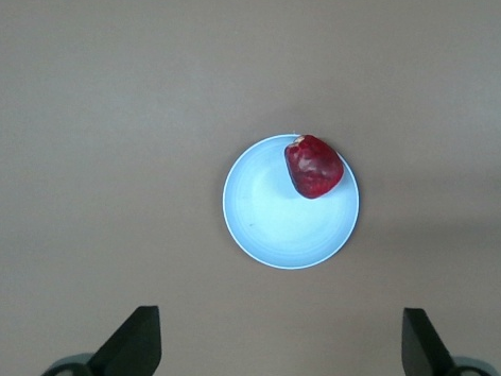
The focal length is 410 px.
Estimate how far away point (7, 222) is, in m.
0.627
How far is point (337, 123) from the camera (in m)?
0.618
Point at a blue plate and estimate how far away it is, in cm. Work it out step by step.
Position in the image: (290, 231)
Edge pixels: (229, 172), (349, 235)
Span in the image = √((349 − 229)² + (235 − 172)²) = 136 px
Physical span ≈ 20.1 cm
Depth = focal length × physical span ÷ span in the image = 410 × 20.1 ÷ 136 = 60.6 cm
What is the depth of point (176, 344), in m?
0.646
